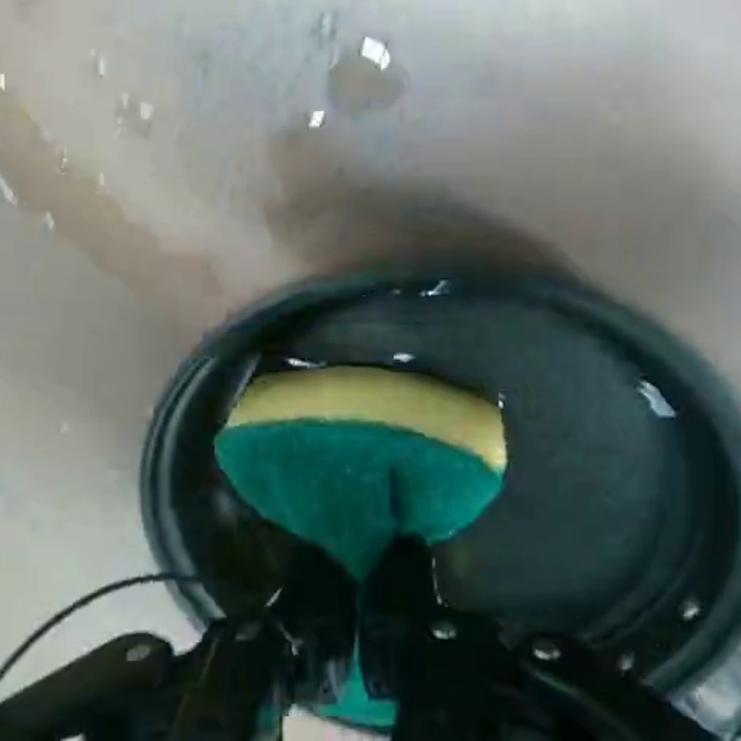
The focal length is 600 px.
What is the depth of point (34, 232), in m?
0.164
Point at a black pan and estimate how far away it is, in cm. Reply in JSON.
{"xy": [601, 465], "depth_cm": 16.5}
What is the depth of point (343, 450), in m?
0.136
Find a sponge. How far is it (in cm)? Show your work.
Location: (362, 465)
Edge pixels: (255, 380), (471, 521)
Span in the image = sqrt((471 - 255)**2 + (521 - 380)**2) = 258 px
True span ~ 6.4 cm
Depth = focal length * true span / span in the image = 600 * 6.4 / 258 = 14.9 cm
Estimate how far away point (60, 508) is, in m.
0.212
